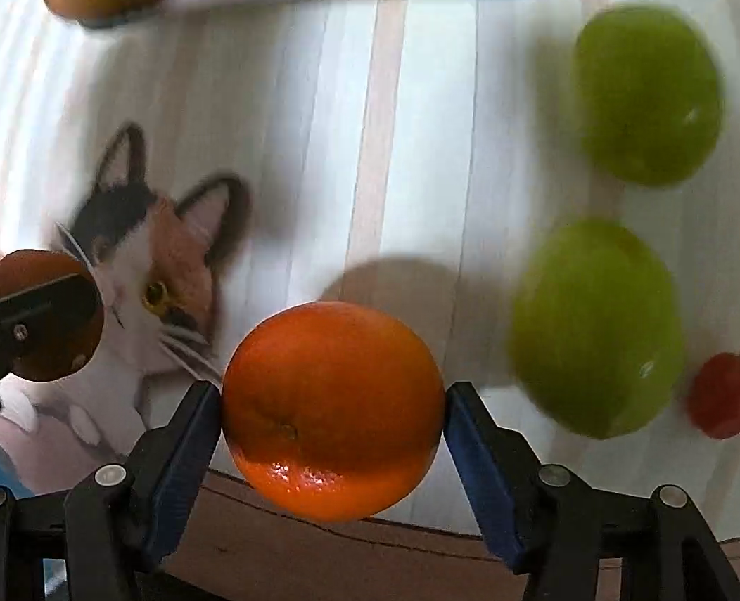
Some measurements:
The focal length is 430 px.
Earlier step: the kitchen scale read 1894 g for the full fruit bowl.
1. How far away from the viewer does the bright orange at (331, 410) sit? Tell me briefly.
9.4 cm or so.
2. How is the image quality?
Somewhat blurry, with visible shadows
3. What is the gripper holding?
An orange citrus fruit
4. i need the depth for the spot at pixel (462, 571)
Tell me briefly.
15.0 cm from the camera.
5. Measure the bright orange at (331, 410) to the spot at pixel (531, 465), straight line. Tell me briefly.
Roughly 4.5 cm in a straight line.
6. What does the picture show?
A black two-fingered gripper is over a striped surface with a cat picture, with orange, green and red round fruit-like objects around.
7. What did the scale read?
1894 g
